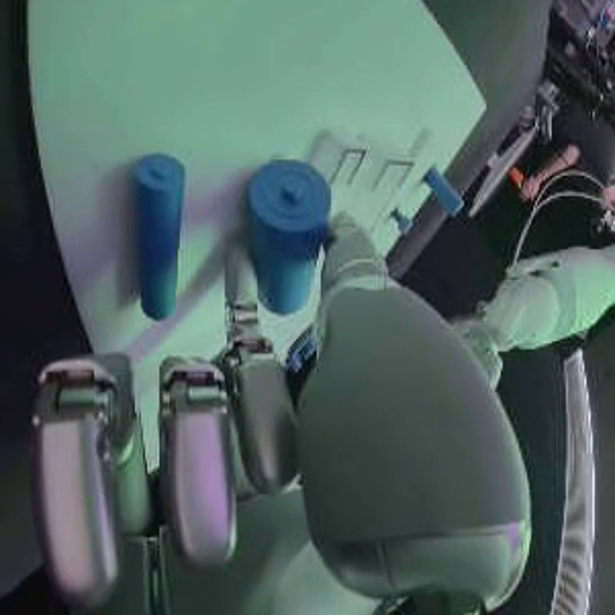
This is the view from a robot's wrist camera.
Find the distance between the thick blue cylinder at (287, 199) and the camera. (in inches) The distance between the lens and the thick blue cylinder at (287, 199) is 4.2 inches.
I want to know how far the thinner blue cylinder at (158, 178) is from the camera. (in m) The distance from the camera to the thinner blue cylinder at (158, 178) is 0.065 meters.
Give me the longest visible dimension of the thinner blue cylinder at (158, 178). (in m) Lengthwise, the thinner blue cylinder at (158, 178) comes in at around 0.049 meters.
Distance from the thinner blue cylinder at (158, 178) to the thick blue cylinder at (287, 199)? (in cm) The vector from the thick blue cylinder at (287, 199) to the thinner blue cylinder at (158, 178) has a length of 5.5 centimeters.
